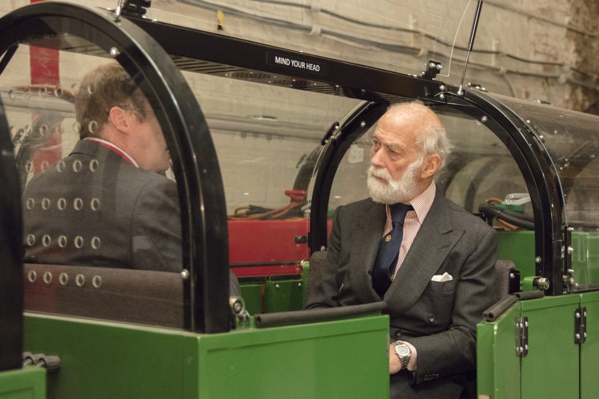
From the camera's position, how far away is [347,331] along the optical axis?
207 centimetres

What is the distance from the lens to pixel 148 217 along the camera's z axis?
204cm

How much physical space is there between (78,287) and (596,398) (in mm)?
2290

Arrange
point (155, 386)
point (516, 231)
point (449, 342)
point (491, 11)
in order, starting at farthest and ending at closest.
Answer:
point (491, 11) → point (516, 231) → point (449, 342) → point (155, 386)

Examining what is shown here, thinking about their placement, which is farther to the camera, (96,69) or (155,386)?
(96,69)

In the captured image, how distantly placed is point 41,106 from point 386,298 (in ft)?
4.43

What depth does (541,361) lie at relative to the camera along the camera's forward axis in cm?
292

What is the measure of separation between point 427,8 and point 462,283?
119 centimetres

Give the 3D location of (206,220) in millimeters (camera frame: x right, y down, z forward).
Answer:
(-212, 49, 1782)

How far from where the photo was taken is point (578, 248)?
3222mm

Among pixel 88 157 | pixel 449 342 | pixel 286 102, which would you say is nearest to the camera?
pixel 88 157

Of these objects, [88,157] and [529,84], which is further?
[529,84]

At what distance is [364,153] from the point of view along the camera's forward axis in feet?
13.3

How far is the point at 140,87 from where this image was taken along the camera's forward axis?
1946mm

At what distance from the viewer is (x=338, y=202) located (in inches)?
158

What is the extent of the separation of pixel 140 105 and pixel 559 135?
218cm

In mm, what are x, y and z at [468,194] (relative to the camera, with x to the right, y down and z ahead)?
(903, -27, 4172)

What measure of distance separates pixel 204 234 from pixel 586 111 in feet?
23.4

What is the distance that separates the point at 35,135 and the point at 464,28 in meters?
2.10

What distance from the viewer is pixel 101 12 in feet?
6.65

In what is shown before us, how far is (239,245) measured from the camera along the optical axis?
4.18m

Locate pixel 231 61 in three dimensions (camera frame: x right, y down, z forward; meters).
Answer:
(-0.22, -0.44, 2.47)
